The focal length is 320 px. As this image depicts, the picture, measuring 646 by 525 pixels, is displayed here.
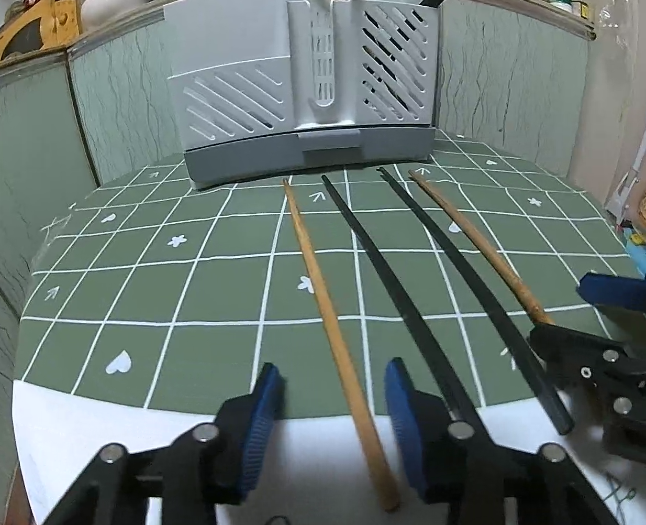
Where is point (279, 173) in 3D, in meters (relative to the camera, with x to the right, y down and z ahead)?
(-0.040, -0.083, 0.290)

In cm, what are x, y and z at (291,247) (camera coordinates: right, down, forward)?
(-1.9, -0.9, 19.6)

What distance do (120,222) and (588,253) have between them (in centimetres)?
38.8

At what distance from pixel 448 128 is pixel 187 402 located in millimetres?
747

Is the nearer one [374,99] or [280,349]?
[280,349]

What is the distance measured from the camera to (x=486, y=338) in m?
0.14

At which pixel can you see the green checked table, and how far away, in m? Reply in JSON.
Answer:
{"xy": [146, 303], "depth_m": 0.165}

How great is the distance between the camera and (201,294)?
6.60 inches

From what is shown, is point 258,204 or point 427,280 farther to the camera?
point 258,204

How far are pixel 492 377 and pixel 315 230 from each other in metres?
0.14

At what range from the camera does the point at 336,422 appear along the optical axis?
0.11 metres

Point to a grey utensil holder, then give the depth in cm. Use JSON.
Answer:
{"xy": [304, 83], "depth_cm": 24.9}

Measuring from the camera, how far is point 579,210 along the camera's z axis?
0.23 metres

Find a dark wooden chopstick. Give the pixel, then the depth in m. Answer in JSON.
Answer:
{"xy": [489, 254], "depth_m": 0.181}

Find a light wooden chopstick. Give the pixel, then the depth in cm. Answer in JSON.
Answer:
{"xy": [330, 324], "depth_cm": 14.3}

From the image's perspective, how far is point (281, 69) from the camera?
0.765 ft

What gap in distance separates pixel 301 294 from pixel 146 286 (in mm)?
98

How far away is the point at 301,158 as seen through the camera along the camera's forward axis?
10.95 inches

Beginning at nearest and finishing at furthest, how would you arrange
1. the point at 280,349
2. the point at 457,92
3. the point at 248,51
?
the point at 280,349
the point at 248,51
the point at 457,92

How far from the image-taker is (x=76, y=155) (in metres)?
0.65

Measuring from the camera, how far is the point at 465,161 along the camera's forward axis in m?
0.32
